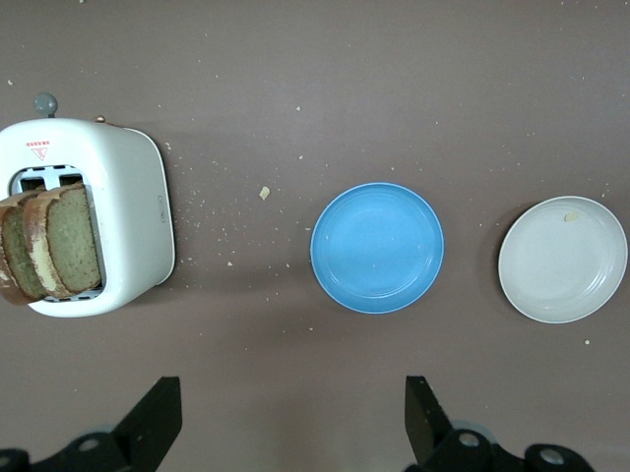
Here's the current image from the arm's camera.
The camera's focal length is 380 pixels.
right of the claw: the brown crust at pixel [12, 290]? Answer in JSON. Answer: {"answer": false}
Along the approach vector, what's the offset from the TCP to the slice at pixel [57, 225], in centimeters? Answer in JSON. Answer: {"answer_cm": 19.8}
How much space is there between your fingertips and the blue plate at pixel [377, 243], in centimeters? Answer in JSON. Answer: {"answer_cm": 43.2}
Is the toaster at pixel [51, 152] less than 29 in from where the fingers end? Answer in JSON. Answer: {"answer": true}
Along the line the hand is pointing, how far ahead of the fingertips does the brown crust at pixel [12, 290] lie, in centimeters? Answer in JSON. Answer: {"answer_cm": 18.9}
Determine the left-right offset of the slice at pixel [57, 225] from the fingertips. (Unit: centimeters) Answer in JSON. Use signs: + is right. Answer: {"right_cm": -23.6}
